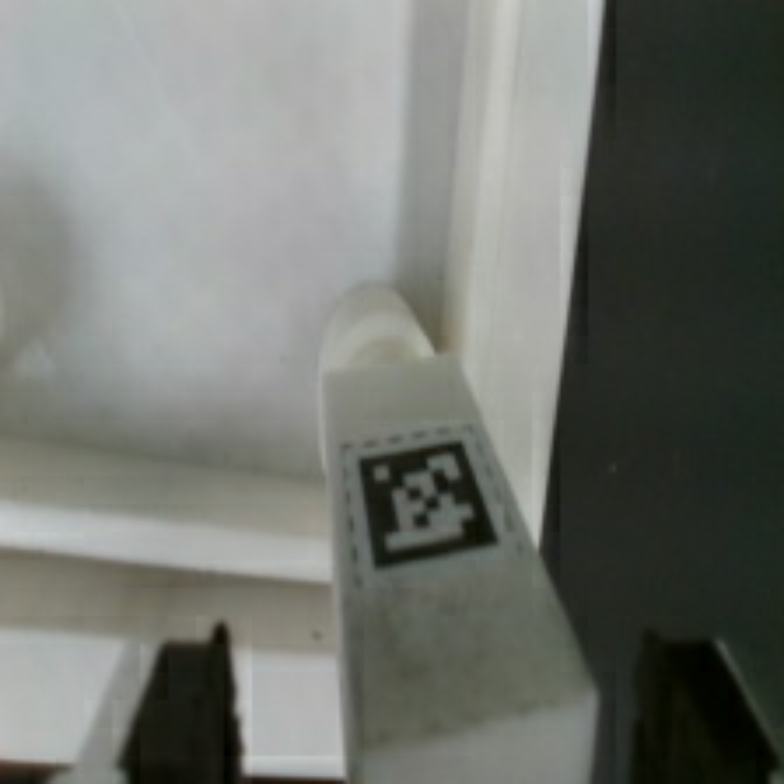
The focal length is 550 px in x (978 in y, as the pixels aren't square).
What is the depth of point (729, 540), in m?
0.200
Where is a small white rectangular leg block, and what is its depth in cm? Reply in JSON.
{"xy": [460, 659], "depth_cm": 7.4}
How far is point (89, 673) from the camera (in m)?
0.132
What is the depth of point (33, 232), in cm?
14.0
